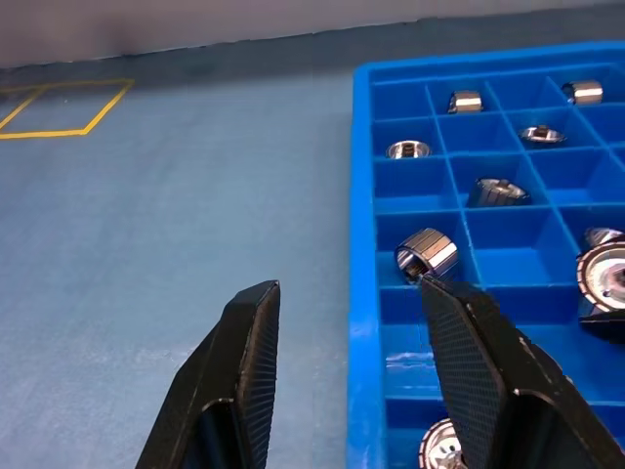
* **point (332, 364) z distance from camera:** 228 millimetres
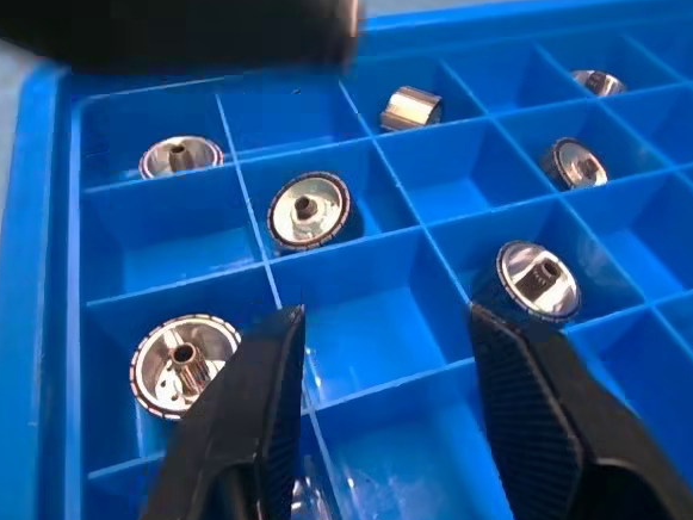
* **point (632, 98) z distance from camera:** 222 millimetres
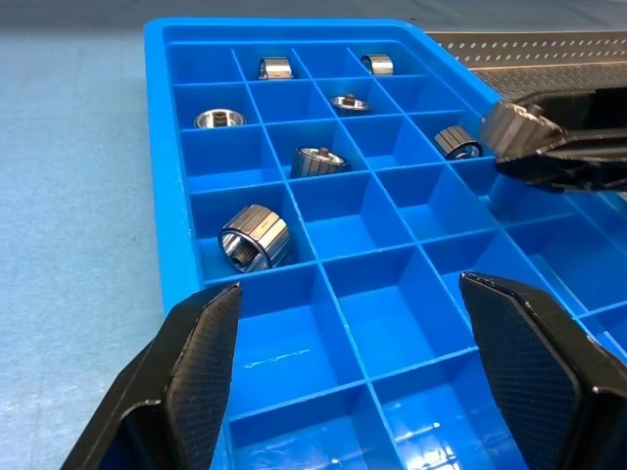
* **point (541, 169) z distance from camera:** 183 millimetres
